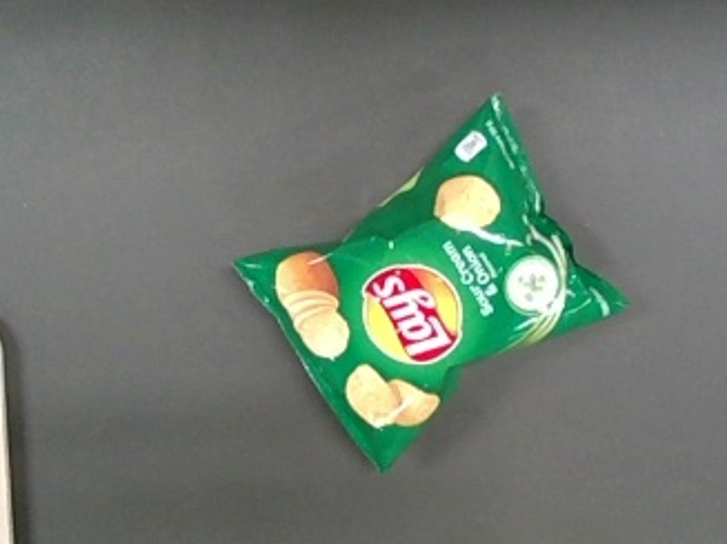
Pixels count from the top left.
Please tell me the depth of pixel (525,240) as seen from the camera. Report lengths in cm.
About 49.4 cm.
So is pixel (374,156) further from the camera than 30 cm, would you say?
Yes.
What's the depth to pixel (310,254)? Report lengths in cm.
About 53.0 cm.
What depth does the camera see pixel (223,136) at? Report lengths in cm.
About 55.6 cm.
